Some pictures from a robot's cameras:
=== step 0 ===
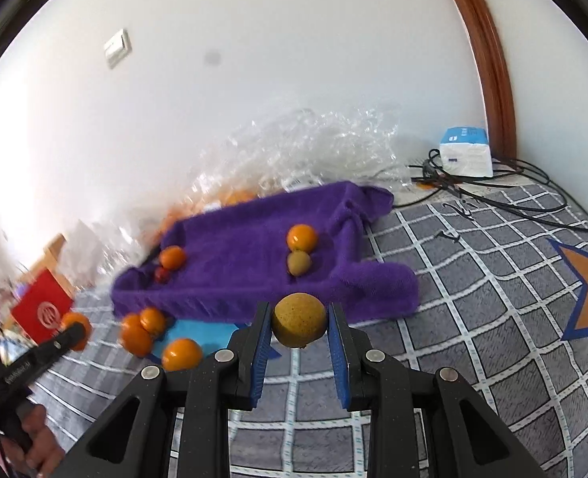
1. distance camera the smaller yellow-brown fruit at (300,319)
Depth: 104 mm.
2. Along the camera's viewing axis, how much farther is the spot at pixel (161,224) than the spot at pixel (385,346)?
Depth difference is 296 mm.
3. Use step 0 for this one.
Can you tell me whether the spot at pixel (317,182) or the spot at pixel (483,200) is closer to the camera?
The spot at pixel (483,200) is closer to the camera.
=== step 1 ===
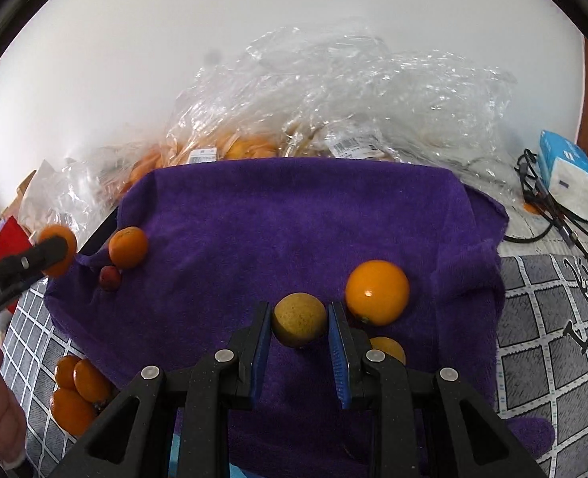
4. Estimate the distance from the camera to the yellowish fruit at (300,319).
Maybe 105 mm.
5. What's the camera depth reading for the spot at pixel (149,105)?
335 mm from the camera.
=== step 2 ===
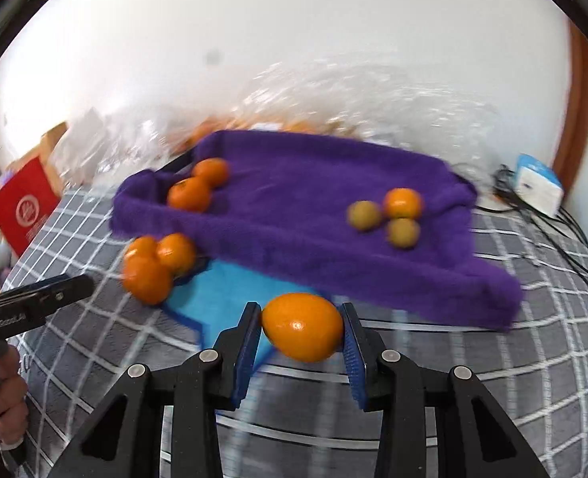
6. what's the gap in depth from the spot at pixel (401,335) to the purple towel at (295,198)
The purple towel at (295,198) is 108 mm farther back.
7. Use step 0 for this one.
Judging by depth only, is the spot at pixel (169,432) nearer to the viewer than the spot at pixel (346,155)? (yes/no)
Yes
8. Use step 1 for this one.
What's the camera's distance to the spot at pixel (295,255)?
It's roughly 169 mm from the lens.
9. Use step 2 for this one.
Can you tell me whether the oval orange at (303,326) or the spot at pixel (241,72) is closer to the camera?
The closer one is the oval orange at (303,326).
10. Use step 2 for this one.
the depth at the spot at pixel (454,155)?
It's roughly 317 mm from the lens.
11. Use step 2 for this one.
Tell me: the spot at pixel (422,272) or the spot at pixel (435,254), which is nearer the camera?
The spot at pixel (422,272) sits closer.
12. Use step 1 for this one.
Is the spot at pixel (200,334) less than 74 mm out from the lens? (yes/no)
No
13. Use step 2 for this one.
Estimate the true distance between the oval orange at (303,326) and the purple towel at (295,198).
It's about 169 mm.
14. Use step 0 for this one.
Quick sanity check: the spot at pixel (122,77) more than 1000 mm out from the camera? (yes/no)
No
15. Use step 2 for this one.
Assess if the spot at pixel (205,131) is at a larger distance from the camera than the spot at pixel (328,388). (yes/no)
Yes
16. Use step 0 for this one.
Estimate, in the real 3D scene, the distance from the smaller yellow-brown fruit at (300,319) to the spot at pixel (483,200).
My estimate is 296 mm.
